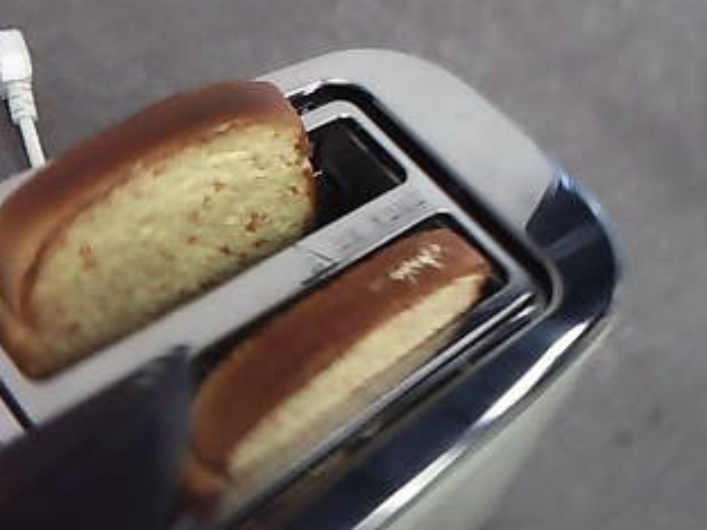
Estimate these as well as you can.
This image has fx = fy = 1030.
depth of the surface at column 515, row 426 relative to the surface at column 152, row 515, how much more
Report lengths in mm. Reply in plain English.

Just about 222 mm.

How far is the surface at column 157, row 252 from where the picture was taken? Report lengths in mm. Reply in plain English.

323 mm.

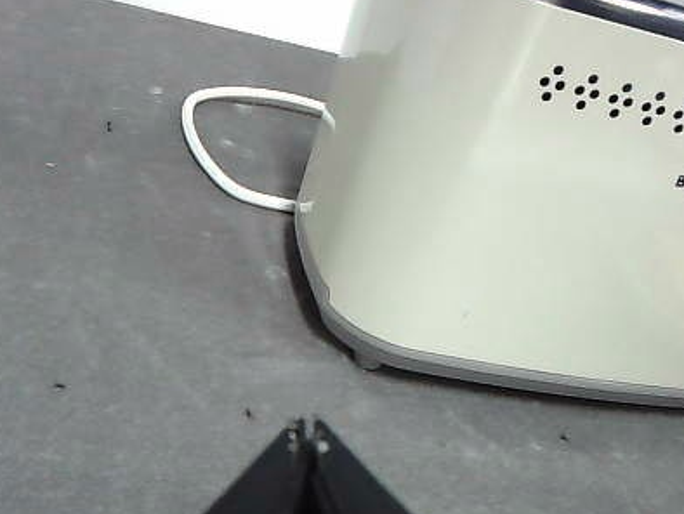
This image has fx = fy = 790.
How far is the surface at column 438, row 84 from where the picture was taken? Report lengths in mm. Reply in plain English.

292 mm.

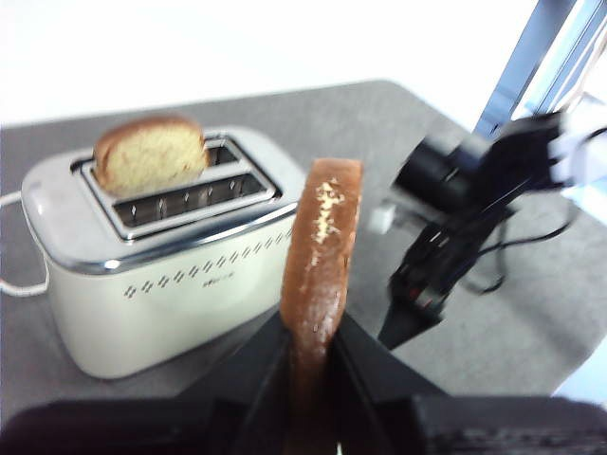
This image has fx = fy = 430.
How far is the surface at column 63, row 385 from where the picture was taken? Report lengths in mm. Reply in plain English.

429 mm.

